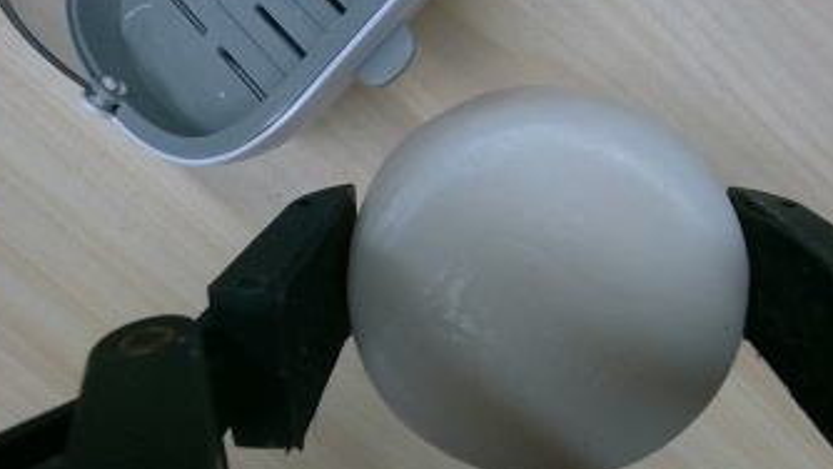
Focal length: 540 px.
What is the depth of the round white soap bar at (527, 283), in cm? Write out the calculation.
True span ~ 6.1 cm
Edge pixels: (350, 283), (746, 283)
Span in the image = 746 - 350 = 396 px
Depth = focal length * true span / span in the image = 540 * 6.1 / 396 = 8.3 cm
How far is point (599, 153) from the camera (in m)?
0.077
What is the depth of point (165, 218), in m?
0.198
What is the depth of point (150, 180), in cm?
19.6
